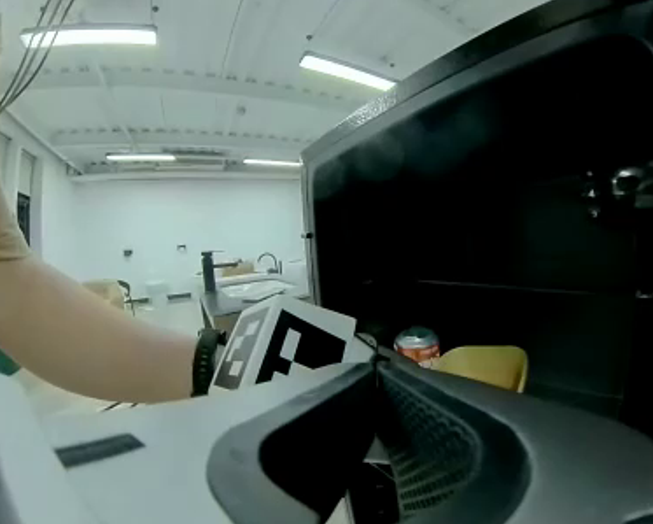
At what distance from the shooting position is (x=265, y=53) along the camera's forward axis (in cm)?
240.4

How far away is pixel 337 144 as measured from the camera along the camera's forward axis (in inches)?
10.39

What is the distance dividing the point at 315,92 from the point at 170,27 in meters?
2.02

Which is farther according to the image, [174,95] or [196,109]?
[196,109]

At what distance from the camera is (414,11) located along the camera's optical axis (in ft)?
5.05

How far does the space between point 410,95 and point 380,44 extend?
119.82 inches

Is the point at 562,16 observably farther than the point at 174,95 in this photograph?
No

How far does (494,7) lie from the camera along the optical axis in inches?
57.53

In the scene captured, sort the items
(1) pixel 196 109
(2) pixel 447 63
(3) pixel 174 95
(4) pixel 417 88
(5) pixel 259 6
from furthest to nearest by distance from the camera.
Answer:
(1) pixel 196 109 → (3) pixel 174 95 → (5) pixel 259 6 → (4) pixel 417 88 → (2) pixel 447 63

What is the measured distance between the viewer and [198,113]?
359.6cm

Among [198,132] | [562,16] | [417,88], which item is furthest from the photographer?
[198,132]

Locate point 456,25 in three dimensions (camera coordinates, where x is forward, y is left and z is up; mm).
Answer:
(1701, -1117, 2204)

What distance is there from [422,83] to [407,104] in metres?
0.02

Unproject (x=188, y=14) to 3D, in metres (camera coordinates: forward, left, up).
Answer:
(1.700, 1.349, 2.084)

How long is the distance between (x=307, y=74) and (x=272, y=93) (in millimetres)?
543

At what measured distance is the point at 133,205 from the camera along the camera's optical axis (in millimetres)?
4897

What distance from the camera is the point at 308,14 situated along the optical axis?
1842 millimetres

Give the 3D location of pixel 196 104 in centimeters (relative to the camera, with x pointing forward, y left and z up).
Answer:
(332.5, 193.5, 215.7)

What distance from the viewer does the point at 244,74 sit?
109.36 inches

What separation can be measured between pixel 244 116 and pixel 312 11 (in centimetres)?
237.2

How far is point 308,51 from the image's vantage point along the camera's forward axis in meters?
2.08

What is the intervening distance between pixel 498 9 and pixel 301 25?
190.0 centimetres
